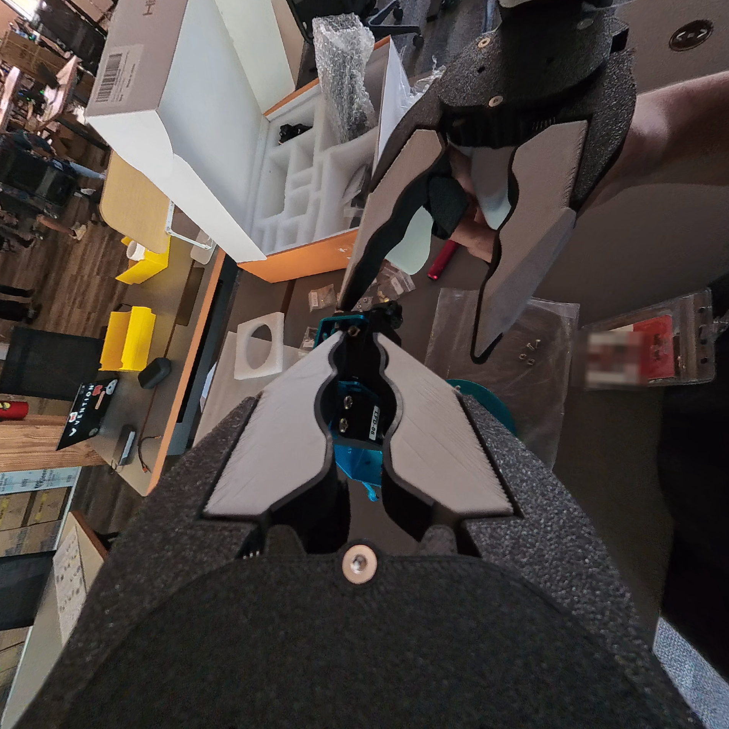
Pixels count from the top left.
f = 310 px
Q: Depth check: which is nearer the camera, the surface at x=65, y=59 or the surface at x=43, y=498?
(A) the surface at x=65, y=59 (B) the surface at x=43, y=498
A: B
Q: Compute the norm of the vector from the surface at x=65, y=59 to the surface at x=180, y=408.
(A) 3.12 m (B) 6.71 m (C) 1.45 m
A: B
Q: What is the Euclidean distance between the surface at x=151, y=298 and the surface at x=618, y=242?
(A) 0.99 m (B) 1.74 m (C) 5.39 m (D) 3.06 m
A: B
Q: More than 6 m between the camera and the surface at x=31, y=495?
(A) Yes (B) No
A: B
